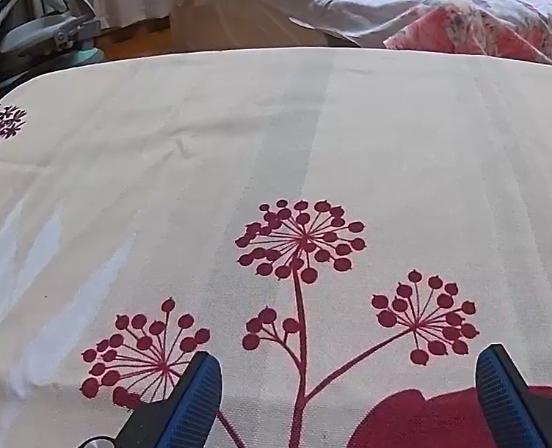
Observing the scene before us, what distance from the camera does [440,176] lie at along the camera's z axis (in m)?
0.231

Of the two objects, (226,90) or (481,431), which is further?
(226,90)

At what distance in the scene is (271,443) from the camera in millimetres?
132

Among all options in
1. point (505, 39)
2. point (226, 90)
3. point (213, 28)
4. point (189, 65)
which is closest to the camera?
point (226, 90)

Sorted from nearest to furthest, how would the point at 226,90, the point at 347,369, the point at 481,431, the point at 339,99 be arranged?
the point at 481,431 → the point at 347,369 → the point at 339,99 → the point at 226,90

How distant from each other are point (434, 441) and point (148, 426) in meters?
0.091

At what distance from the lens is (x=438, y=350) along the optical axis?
15.1 cm

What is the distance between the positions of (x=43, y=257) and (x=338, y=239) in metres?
0.148

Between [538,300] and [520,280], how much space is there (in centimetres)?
1.3

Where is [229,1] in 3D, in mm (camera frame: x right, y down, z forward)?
(-154, -645, 1194)

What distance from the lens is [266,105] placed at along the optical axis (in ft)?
1.004

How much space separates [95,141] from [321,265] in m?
0.193

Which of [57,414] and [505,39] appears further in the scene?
[505,39]

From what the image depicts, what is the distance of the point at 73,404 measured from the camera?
0.146 metres

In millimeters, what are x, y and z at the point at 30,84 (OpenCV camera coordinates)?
(-269, -149, 417)

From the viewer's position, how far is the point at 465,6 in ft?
1.554

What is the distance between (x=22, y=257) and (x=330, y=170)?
173 mm

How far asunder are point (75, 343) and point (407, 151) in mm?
200

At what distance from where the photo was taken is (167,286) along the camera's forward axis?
18.8cm

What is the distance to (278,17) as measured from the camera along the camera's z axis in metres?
0.870

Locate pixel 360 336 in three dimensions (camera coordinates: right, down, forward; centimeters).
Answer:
(3.1, 4.2, 16.1)

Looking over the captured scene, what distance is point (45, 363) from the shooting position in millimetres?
160

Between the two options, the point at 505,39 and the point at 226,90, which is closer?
the point at 226,90
